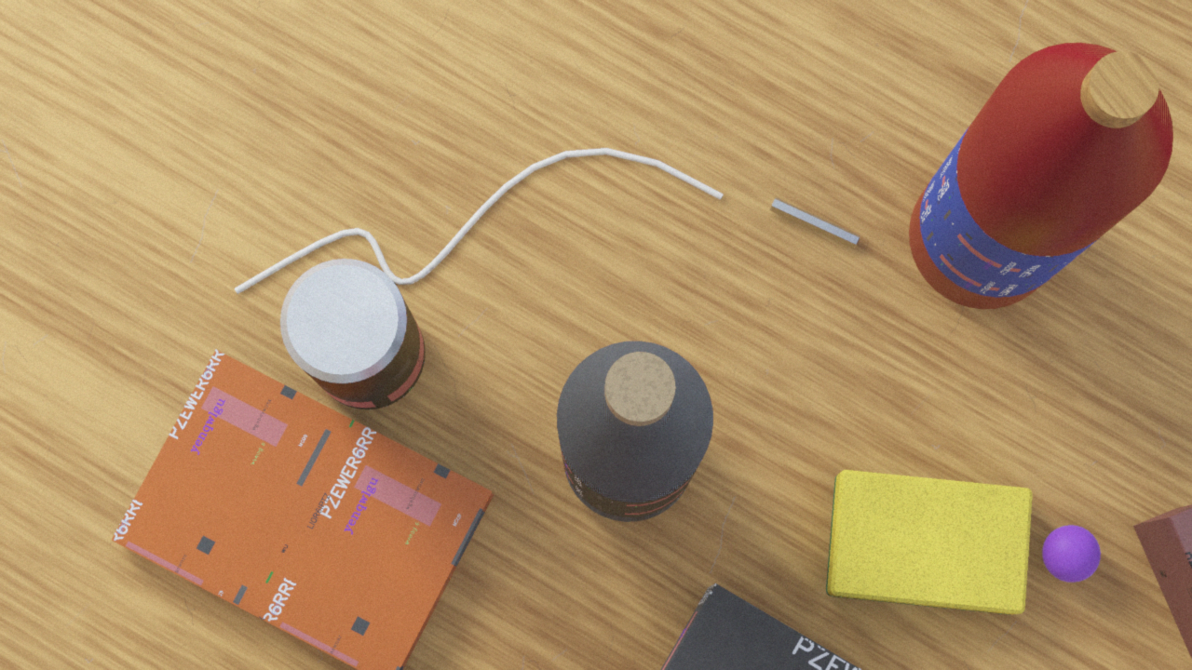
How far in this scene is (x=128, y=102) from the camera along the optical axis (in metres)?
1.165

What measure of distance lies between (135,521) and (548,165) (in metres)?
0.314

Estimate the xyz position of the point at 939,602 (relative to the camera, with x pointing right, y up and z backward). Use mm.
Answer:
(191, -149, -1092)

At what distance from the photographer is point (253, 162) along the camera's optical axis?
1.160 m

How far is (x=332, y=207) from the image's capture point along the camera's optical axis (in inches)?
45.48

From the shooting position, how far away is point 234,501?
3.627ft

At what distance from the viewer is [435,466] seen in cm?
110.9

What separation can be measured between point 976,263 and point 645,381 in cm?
28.6

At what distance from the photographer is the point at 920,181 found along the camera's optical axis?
1.158 m

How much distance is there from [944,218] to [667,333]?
185 millimetres

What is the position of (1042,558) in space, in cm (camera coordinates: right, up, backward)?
(25.6, -12.8, -112.2)

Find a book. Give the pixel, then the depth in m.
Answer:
(303, 516), 1.104 m

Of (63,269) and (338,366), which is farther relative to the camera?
(63,269)

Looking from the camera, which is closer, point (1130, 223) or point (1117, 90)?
point (1117, 90)

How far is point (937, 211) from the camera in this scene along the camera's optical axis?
1.059 metres

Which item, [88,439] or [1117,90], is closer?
[1117,90]

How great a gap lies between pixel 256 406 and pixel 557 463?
17.5 cm

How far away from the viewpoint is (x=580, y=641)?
111.5 cm
